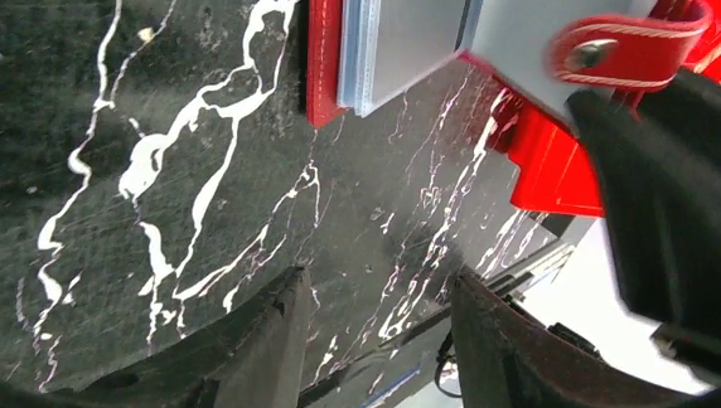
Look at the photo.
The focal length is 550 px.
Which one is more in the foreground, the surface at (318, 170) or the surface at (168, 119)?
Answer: surface at (168, 119)
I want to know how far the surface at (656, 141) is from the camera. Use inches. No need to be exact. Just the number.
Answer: 6
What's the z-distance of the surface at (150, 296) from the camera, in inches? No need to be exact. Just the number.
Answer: 7
